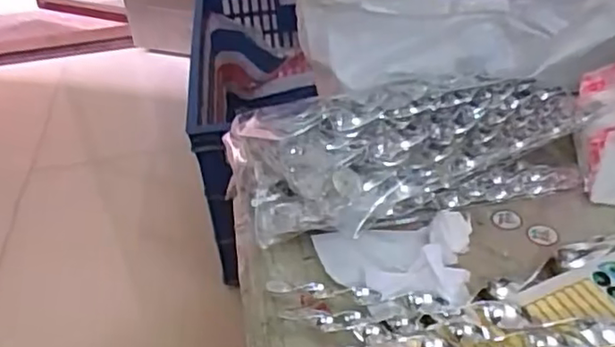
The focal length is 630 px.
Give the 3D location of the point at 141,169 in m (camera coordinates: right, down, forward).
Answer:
(-0.554, -0.013, 2.118)

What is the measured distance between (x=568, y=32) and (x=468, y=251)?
360 millimetres

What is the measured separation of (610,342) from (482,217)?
0.171 meters

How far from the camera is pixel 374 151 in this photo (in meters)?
0.548

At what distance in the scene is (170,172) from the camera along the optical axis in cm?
208.7

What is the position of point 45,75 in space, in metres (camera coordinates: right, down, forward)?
(-1.125, -0.420, 2.721)

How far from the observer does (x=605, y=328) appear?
43.7 cm

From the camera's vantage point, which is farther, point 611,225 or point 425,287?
point 611,225

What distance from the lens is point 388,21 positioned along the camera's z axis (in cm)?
74.1

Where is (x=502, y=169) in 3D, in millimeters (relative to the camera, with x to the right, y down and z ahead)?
(188, -4, 612)

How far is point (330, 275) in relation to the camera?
53.0cm

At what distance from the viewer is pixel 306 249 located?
0.563 metres

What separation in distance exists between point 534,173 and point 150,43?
7.246 ft

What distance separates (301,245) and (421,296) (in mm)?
126

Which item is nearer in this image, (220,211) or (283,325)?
(283,325)

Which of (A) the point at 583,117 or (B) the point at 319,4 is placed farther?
(B) the point at 319,4

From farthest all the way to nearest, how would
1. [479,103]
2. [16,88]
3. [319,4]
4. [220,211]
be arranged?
[16,88], [220,211], [319,4], [479,103]

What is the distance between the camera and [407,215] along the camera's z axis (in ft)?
1.904

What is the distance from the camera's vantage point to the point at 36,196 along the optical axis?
197.1 centimetres

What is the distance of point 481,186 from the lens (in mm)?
599

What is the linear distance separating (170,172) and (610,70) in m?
1.633

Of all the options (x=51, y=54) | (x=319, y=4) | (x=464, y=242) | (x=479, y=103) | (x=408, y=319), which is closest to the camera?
(x=408, y=319)

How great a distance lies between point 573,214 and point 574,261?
7.5cm
